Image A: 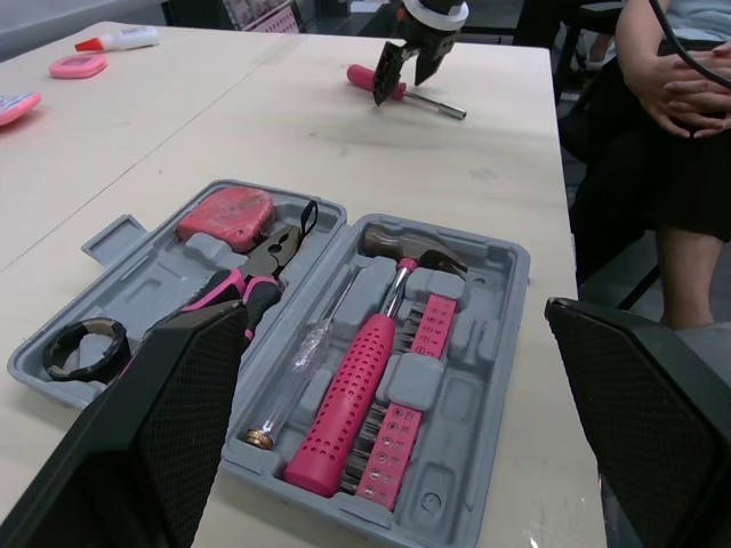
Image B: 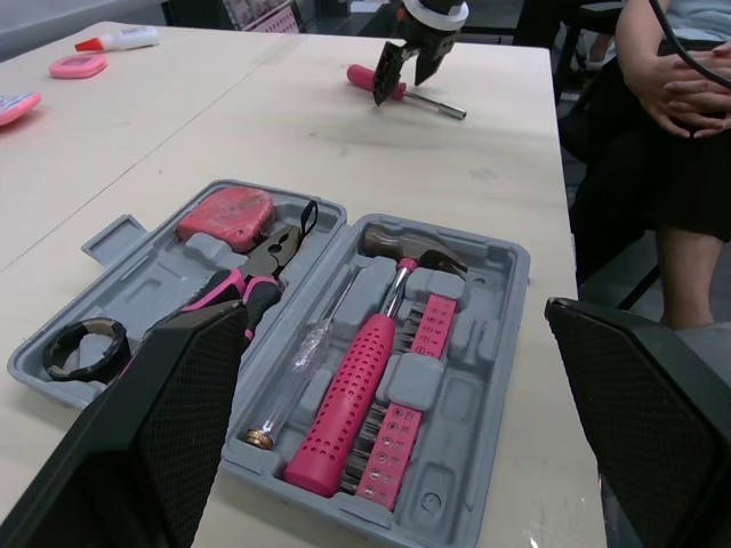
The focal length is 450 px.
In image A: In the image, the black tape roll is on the left.
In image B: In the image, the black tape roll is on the left.
